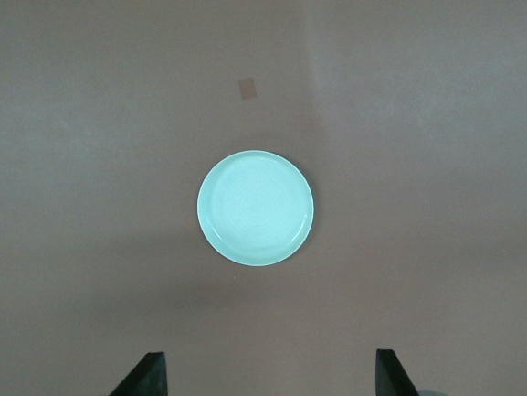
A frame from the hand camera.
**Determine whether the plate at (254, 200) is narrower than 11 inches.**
Yes

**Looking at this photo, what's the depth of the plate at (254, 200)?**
0.567 meters

